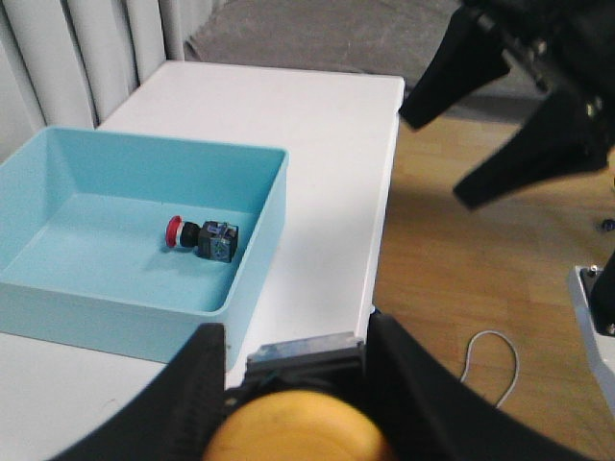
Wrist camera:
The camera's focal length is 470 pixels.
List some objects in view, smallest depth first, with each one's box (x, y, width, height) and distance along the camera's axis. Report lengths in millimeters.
light blue box: [0, 128, 288, 239]; 520 mm
white curtain: [0, 0, 224, 162]; 603 mm
gray bed: [185, 0, 356, 122]; 953 mm

